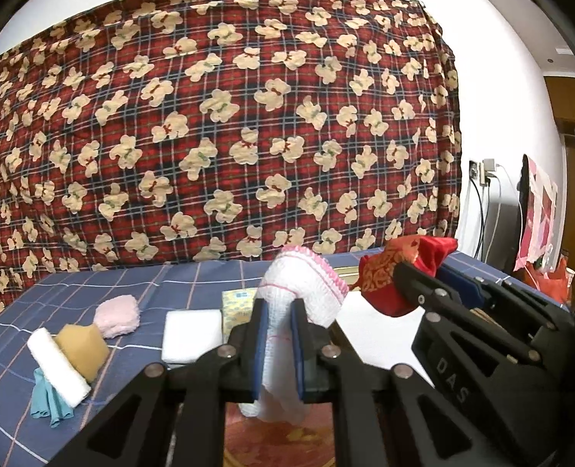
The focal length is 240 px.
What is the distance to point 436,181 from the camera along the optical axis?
0.613m

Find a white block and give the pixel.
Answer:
[191, 336]

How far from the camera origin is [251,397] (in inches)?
2.30

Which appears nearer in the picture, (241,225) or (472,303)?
(472,303)

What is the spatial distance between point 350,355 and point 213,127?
17.69 inches

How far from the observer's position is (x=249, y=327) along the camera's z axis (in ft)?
0.293

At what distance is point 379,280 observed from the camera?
0.523 ft

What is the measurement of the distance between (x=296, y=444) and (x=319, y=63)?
599 millimetres

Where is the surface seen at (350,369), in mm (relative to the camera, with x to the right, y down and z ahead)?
(21, 43, 64)

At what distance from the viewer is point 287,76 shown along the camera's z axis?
41.6cm

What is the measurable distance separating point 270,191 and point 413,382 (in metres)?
0.456

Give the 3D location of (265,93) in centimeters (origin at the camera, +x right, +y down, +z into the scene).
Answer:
(-4.3, -28.5, 41.6)

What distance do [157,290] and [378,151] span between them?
1.908 ft

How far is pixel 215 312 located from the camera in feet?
0.706

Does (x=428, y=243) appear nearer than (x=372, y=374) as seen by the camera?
No

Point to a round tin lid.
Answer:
(278, 449)

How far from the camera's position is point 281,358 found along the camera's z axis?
10.2 centimetres

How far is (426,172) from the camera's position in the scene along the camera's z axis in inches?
23.27

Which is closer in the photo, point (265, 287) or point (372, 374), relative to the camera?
point (372, 374)
